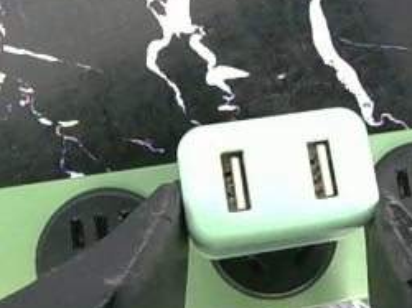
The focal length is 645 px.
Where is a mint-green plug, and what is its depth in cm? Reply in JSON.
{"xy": [276, 176], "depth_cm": 13.3}
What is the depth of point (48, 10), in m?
0.21
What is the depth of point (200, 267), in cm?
17.4
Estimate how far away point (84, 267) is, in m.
0.09
